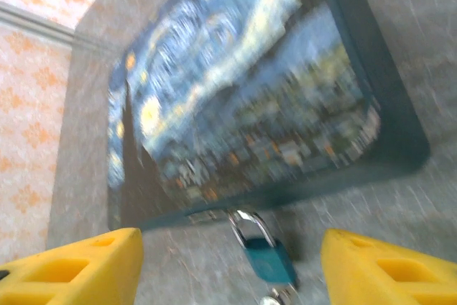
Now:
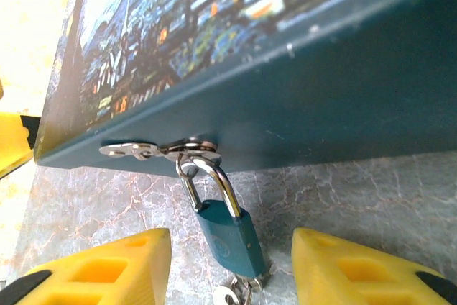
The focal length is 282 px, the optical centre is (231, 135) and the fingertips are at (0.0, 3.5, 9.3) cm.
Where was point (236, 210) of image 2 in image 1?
[272, 241]
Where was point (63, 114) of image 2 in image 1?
[143, 199]
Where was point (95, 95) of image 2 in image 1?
[183, 188]
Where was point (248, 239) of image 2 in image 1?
[283, 258]
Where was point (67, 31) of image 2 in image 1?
[118, 134]
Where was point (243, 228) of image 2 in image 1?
[279, 252]
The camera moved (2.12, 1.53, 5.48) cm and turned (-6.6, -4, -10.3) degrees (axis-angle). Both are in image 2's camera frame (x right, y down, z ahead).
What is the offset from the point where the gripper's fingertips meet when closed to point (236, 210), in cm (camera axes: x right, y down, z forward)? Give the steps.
Match in image 1: (272, 241)
Lens distortion: small
Without the rotation = (272, 241) rotated by (6.6, 4, 10.3) degrees = (274, 213)
Disparity in x = 274 - 236 = 38 px
Pixels from centre = 274 - 231 = 43 px
Depth = (focal length * move right - pixels from centre * move ahead) / disparity = (282 * 2.12 - 43 * 5.48) / 38 = (597.84 - 235.64) / 38 = 362.2 / 38 = 9.5 cm
Right of the camera = (x - centre x) * depth / focal length = (236 - 231) * 9.5 / 282 = 0.2 cm
Down from the camera = (y - centre y) * depth / focal length = (210 - 135) * 9.5 / 282 = 2.5 cm
From the fingertips = (right, down, depth) - fingertips = (0.2, 2.5, 9.5) - (0.0, 3.5, 9.3) = (0.2, -1.0, 0.2) cm
Between the fingers? maybe
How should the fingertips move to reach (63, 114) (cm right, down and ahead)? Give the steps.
Match in image 1: (143, 199)
Lens distortion: small
Without the rotation = (143, 199) rotated by (6.6, 4, 10.3) degrees = (159, 150)
Disparity in x = 159 - 63 = 96 px
Pixels from centre = 159 - 231 = -72 px
Depth = (focal length * move right - pixels from centre * move ahead) / disparity = (282 * 2.12 - (-72) * 5.48) / 96 = (597.84 - (-394.56)) / 96 = 992.4 / 96 = 10.3 cm
Right of the camera = (x - centre x) * depth / focal length = (63 - 231) * 10.3 / 282 = -6.1 cm
Down from the camera = (y - centre y) * depth / focal length = (114 - 135) * 10.3 / 282 = -0.8 cm
From the fingertips = (right, down, depth) - fingertips = (-6.1, -0.8, 10.3) - (0.0, 3.5, 9.3) = (-6.1, -4.3, 1.0) cm
Between the fingers? no
